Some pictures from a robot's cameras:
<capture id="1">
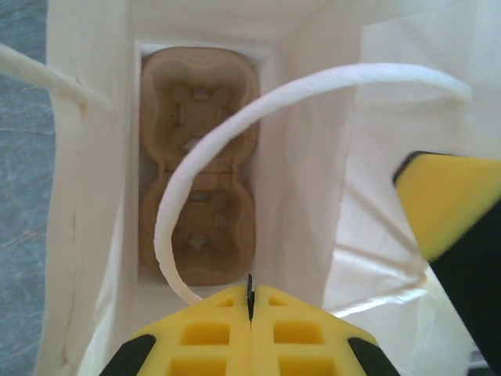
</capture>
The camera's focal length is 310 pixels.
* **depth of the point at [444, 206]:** 3.6 inches
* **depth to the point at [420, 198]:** 4.0 inches
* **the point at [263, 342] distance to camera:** 2.4 inches
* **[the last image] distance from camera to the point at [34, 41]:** 11.0 inches
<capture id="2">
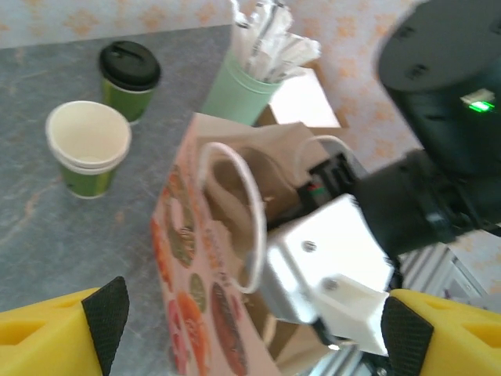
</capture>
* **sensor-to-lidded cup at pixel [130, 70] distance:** 17.0 inches
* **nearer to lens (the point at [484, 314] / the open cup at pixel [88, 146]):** the point at [484, 314]
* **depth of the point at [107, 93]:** 18.1 inches
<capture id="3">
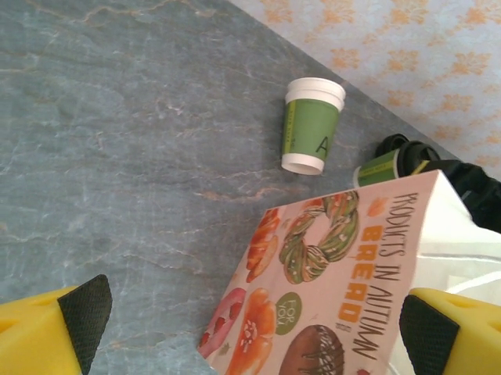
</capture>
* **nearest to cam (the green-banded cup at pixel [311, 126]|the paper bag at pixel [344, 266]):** the paper bag
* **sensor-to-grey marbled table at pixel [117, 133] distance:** 15.2 inches
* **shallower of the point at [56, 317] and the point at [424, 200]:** the point at [56, 317]
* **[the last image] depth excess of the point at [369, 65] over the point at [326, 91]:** 3.7 inches
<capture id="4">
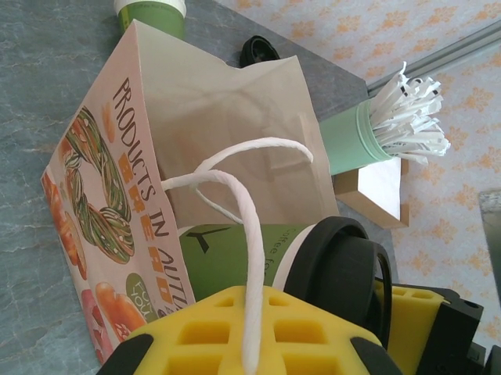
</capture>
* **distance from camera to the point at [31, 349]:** 11.3 inches
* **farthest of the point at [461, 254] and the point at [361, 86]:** the point at [361, 86]
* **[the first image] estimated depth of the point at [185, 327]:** 2.7 inches
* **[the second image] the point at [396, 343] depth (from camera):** 3.4 inches
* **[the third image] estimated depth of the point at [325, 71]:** 22.1 inches
